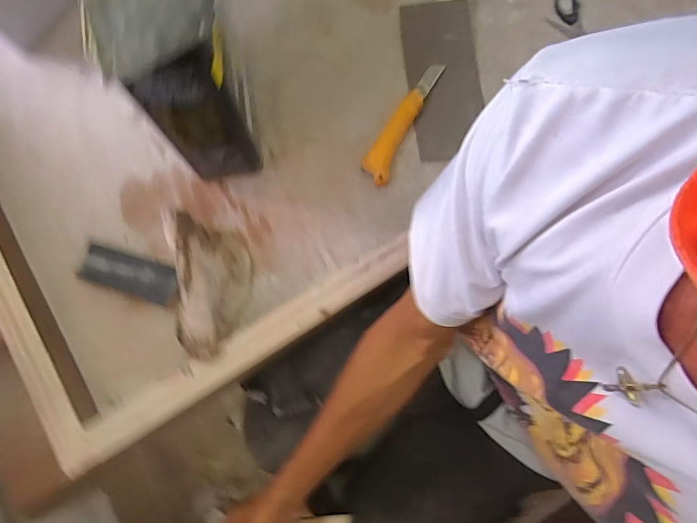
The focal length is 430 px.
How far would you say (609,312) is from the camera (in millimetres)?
213

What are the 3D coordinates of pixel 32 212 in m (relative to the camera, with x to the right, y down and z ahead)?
(-0.409, -0.063, 0.544)

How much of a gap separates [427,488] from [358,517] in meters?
0.102

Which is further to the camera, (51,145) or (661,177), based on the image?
(51,145)

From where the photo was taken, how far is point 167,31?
31.4 cm

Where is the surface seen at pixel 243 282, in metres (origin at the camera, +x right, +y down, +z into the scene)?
(-0.128, 0.025, 0.517)

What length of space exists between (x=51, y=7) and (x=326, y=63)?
415mm

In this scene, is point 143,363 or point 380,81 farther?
point 380,81

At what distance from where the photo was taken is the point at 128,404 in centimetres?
46.6

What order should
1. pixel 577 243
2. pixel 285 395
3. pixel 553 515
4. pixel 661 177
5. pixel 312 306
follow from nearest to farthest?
1. pixel 661 177
2. pixel 577 243
3. pixel 312 306
4. pixel 285 395
5. pixel 553 515

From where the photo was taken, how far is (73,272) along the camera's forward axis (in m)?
0.516

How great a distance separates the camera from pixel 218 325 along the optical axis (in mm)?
489

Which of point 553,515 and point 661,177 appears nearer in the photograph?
point 661,177

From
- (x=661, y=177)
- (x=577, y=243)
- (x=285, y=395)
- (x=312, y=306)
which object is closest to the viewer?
(x=661, y=177)

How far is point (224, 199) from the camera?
0.545 metres

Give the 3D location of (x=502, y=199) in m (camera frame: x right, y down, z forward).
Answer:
(0.087, -0.035, 0.246)

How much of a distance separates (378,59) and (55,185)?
45.7cm

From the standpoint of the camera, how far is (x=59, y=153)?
566 millimetres

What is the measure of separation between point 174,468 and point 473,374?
0.623 m

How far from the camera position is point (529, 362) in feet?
1.031

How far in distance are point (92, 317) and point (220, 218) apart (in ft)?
0.634

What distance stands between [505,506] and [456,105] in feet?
1.725

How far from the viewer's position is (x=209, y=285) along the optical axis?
47.2 cm
